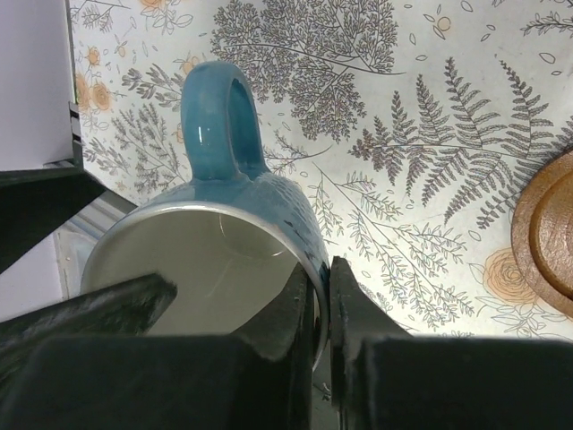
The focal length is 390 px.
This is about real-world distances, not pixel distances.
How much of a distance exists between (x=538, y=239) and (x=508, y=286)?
4.2 cm

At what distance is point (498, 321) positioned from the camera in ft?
0.811

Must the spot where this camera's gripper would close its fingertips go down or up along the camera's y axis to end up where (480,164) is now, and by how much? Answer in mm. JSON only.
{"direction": "up", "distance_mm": 51}

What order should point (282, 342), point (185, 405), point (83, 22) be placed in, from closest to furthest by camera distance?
point (185, 405) < point (282, 342) < point (83, 22)

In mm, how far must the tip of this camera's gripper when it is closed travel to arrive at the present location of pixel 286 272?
35

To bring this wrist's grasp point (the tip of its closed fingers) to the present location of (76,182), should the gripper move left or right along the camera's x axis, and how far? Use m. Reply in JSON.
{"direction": "left", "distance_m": 0.089}

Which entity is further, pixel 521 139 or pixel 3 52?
pixel 3 52

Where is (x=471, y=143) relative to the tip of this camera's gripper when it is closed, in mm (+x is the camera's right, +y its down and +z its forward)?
(97, -63, 76)

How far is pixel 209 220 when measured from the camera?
0.584 feet

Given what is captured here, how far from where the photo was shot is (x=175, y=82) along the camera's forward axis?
0.355 meters

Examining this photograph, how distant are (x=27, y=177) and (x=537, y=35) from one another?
0.775ft

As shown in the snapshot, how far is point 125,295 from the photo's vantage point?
116 mm

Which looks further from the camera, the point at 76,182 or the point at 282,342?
the point at 76,182

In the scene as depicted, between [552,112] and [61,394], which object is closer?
[61,394]

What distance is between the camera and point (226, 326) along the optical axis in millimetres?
167

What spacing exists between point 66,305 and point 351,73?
0.711ft

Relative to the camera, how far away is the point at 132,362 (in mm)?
34

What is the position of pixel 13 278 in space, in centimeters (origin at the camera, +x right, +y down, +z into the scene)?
(-38.1, 8.9, 57.9)

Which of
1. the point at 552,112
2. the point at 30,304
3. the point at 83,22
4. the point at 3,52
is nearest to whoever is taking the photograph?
the point at 552,112

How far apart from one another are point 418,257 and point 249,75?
18.8cm

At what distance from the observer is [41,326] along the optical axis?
9.6cm

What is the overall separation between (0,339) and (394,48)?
0.233 meters

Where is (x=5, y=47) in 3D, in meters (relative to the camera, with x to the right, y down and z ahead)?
(-0.311, -0.187, 0.464)

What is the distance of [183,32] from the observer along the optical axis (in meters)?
0.331

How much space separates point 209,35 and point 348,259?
21.0 centimetres

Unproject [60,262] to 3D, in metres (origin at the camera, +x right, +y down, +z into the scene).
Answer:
(-0.337, 0.072, 0.613)

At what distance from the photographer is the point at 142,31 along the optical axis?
1.178 feet
